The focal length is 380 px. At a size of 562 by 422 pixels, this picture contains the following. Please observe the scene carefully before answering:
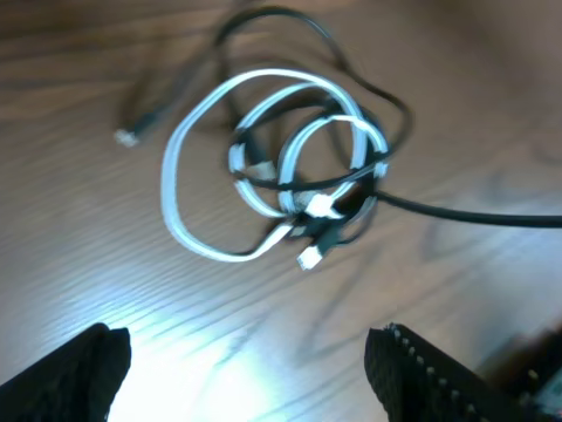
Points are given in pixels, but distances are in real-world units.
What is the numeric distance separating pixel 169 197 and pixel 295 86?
12.1cm

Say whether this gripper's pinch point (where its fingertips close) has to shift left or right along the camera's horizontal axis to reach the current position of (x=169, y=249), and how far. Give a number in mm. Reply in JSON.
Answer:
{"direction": "left", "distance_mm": 64}

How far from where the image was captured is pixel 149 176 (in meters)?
0.233

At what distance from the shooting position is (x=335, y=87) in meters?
0.287

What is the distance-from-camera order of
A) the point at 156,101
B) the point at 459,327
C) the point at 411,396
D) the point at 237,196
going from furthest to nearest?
the point at 459,327, the point at 237,196, the point at 156,101, the point at 411,396

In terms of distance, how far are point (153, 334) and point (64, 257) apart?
74mm

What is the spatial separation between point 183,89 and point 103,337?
0.189 metres

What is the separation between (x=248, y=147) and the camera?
261 mm

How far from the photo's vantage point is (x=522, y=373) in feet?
1.352

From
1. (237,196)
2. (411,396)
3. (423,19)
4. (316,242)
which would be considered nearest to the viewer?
(411,396)

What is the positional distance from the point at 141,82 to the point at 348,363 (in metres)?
0.261

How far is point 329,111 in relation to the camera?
0.290 metres

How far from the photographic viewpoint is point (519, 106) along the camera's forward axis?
38.9 centimetres

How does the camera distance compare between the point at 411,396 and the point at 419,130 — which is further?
the point at 419,130

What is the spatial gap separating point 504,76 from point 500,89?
1.3cm

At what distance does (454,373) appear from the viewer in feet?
0.235

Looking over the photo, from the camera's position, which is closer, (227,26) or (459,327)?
(227,26)

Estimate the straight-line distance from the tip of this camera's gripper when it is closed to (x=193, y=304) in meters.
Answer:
0.166

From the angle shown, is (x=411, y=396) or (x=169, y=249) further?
(x=169, y=249)

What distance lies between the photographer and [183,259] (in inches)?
9.68

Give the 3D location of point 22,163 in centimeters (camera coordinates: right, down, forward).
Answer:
(-14.5, -2.7, 20.1)

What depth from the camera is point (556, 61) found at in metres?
0.411

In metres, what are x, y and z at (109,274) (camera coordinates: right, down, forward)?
(-0.105, 0.039, 0.225)

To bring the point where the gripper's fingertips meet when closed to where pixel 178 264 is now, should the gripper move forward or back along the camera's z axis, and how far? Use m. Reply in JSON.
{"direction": "forward", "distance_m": 0.150}

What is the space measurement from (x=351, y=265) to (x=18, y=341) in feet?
0.763

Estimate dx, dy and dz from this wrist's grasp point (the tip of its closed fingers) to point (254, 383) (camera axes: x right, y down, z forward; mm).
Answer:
(-11, 92, 180)

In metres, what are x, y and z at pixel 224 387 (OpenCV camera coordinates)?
(-0.040, 0.124, 0.264)
